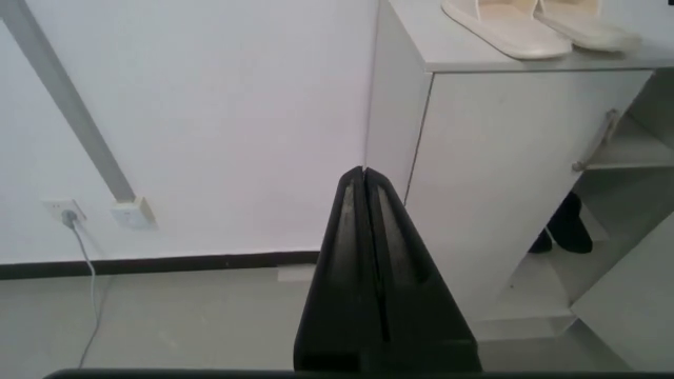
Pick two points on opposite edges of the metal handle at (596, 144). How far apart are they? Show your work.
Physical size ≈ 9.5 cm
Edges: (578, 172), (618, 112)
Apparent size = sqrt((618 - 578)^2 + (172 - 112)^2) = 72 px
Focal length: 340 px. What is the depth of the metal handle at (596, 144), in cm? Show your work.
Depth = focal length * physical size / apparent size = 340 * 9.5 / 72 = 44.9 cm
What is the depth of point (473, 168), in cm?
48.8
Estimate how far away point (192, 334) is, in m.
0.959
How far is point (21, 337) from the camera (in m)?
0.933
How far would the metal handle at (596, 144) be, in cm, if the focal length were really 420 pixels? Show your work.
Depth = focal length * physical size / apparent size = 420 * 9.5 / 72 = 55.4 cm
